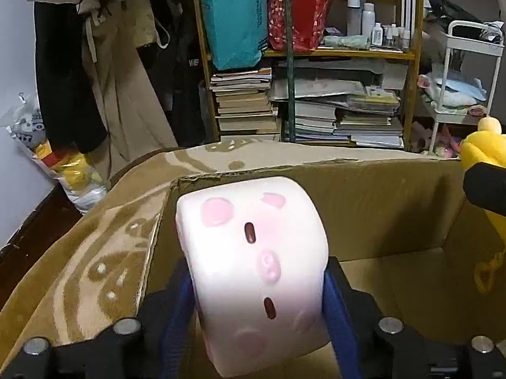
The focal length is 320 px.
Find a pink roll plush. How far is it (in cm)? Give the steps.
Location: (252, 260)
Endpoints: (193, 289), (329, 256)
Size in the image = √((329 - 193)² + (289 - 256)²) = 140 px
Real size ≈ 4.7 cm
Depth = focal length · real size / size in the image = 320 · 4.7 / 140 = 10.7 cm
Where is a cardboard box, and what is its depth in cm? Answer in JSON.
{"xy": [392, 208], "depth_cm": 23.8}
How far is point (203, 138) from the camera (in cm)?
114.4
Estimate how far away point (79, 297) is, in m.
0.285
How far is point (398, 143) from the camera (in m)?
1.041
